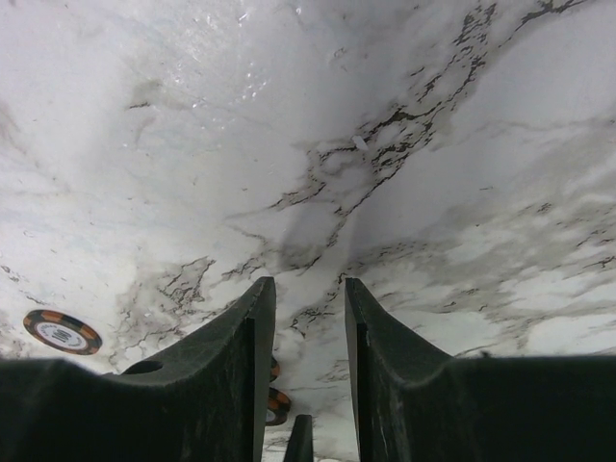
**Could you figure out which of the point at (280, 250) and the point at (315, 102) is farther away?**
The more distant is the point at (280, 250).

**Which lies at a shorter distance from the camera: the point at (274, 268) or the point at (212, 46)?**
The point at (212, 46) is in front.

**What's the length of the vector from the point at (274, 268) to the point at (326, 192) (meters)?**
Straight line: 0.044 meters.

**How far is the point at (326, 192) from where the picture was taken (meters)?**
That's 0.130 meters.

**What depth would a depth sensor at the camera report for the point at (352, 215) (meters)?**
I'd estimate 0.134 meters.

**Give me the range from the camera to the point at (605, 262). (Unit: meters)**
0.130 meters, roughly.

